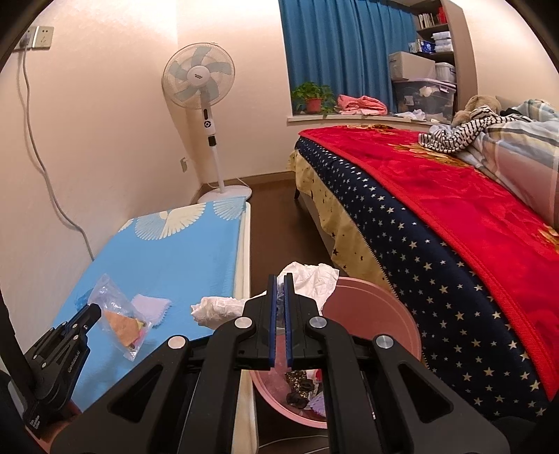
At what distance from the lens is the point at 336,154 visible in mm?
584

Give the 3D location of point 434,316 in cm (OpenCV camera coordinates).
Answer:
(19.9, 11.1, 20.6)

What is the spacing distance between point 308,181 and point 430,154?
0.482m

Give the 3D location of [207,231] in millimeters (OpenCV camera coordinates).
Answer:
(-181, 3, 525)

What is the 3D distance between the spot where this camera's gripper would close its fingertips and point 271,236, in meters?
0.965

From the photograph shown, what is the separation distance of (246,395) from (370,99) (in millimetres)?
1932

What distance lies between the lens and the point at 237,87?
126.0cm

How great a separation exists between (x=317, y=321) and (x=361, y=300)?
310 mm

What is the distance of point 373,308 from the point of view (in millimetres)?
330

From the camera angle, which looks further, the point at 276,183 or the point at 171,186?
the point at 276,183

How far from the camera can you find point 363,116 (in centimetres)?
142.7

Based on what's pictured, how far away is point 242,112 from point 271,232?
0.922m

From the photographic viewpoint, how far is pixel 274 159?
62.84 inches

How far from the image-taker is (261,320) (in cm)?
8.4

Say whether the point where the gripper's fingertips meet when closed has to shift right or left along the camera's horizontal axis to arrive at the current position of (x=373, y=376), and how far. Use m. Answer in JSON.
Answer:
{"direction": "right", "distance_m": 0.032}

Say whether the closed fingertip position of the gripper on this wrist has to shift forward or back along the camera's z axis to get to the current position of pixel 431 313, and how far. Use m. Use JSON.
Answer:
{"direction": "forward", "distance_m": 0.083}

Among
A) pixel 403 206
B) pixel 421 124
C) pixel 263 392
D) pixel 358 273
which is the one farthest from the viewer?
pixel 421 124

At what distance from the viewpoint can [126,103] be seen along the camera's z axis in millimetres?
607

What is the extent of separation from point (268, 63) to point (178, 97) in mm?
684

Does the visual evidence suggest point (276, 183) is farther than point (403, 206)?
Yes

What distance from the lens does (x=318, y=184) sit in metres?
0.710

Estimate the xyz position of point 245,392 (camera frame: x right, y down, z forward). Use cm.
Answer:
(-4.0, 19.5, 20.1)

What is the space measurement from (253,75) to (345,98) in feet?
3.041

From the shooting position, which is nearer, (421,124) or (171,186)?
(171,186)

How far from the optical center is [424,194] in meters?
0.292

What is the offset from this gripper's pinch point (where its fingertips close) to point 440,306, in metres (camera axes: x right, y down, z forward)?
(0.194, 0.057, 0.065)

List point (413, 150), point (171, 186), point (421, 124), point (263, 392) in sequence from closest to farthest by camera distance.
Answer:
point (263, 392) → point (413, 150) → point (171, 186) → point (421, 124)
